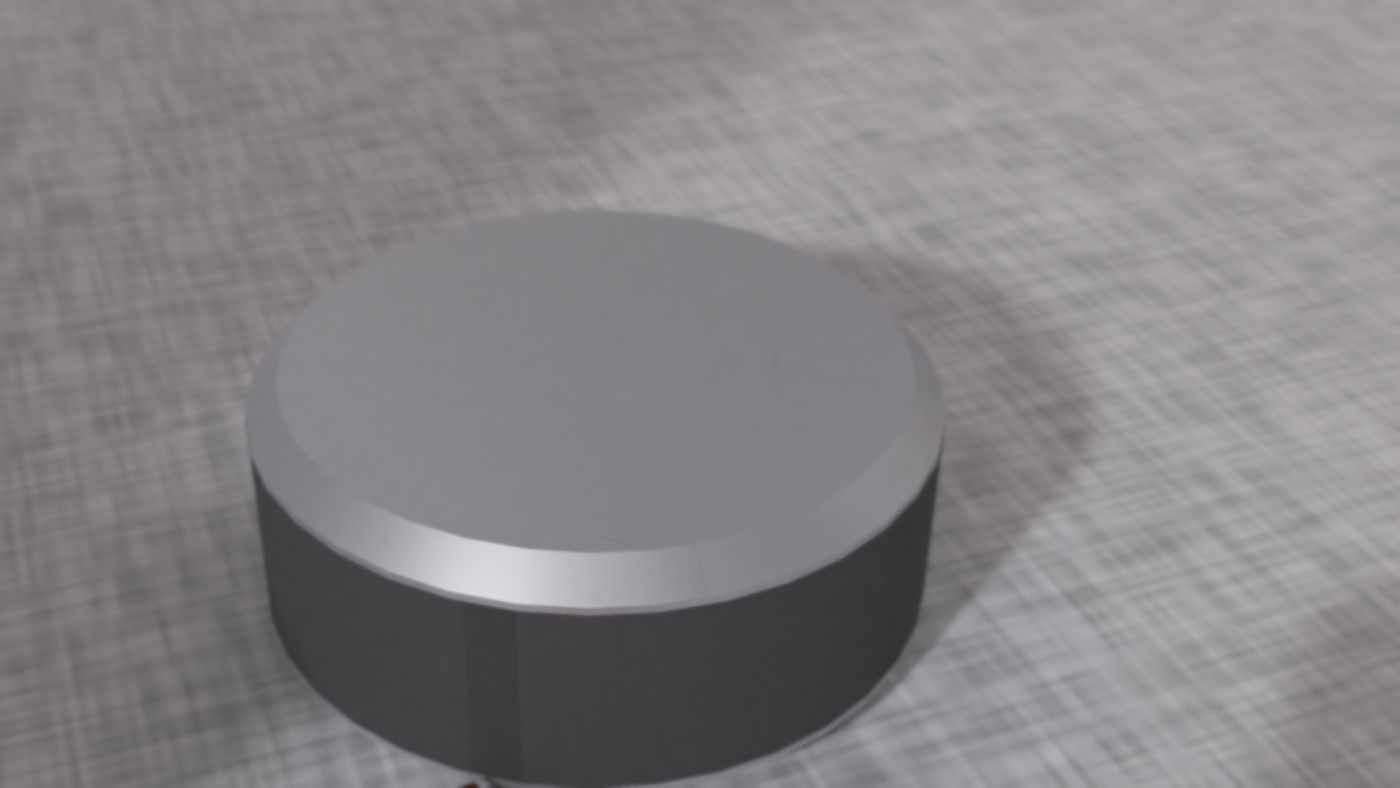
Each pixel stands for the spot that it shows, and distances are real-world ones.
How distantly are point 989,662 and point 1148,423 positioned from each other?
0.063m

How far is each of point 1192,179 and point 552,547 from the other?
20.0 cm

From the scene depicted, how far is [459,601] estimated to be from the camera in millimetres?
186

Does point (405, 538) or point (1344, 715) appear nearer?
point (405, 538)

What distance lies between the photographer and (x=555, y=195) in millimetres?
329

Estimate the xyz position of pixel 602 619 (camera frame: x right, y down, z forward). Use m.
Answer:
(-0.010, 0.023, 0.185)

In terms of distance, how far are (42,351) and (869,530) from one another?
0.149 m

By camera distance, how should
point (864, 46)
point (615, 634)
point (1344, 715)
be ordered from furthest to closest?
point (864, 46) > point (1344, 715) > point (615, 634)

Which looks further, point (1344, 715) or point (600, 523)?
point (1344, 715)

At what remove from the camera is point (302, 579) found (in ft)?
0.658

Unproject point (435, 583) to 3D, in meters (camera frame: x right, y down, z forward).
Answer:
(-0.028, 0.020, 0.186)

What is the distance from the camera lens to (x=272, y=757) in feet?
0.682

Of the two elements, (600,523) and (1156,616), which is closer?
(600,523)

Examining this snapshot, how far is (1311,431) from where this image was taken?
27.1 centimetres

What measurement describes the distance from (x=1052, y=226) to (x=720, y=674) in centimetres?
15.8

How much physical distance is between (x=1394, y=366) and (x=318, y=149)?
19.8cm

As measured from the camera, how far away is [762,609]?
19.0cm

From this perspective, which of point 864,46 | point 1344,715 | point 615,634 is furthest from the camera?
point 864,46

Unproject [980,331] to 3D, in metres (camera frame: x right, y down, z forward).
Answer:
(0.046, -0.010, 0.293)

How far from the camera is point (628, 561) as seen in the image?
0.186 metres

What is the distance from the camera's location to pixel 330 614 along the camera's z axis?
7.83 inches

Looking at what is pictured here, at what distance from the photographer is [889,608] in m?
0.208

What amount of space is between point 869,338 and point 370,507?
2.65 inches
